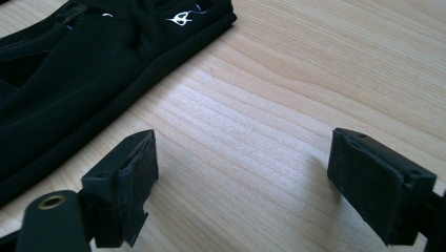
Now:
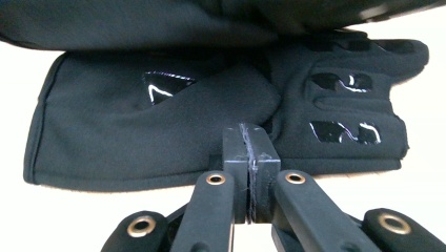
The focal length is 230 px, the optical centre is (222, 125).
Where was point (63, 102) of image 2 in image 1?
out of view
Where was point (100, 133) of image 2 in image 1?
out of view
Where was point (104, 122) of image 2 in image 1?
out of view
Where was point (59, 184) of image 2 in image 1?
out of view
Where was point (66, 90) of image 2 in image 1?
out of view
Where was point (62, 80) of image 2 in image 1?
out of view
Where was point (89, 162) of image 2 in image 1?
out of view
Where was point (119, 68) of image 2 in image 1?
out of view
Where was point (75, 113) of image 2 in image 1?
out of view
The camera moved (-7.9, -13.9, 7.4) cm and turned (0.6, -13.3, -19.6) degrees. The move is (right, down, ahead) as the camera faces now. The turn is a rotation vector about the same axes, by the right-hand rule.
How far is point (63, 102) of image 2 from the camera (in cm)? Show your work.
Match in image 1: out of view, so can't triangulate
Estimated depth ≈ 12.6 cm
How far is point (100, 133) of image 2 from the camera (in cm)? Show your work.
Match in image 1: out of view, so can't triangulate
Estimated depth ≈ 11.5 cm
